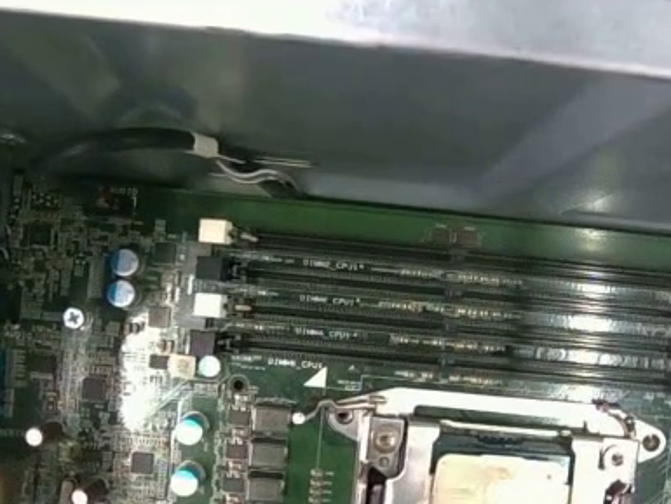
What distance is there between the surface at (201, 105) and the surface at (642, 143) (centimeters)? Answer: ~8.1 cm
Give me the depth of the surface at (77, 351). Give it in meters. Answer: ~0.203 m
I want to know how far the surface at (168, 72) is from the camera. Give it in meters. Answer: ~0.117 m
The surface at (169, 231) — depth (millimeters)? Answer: ~207 mm
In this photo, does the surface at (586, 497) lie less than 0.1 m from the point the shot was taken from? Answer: no
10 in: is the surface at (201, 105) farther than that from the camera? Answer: no
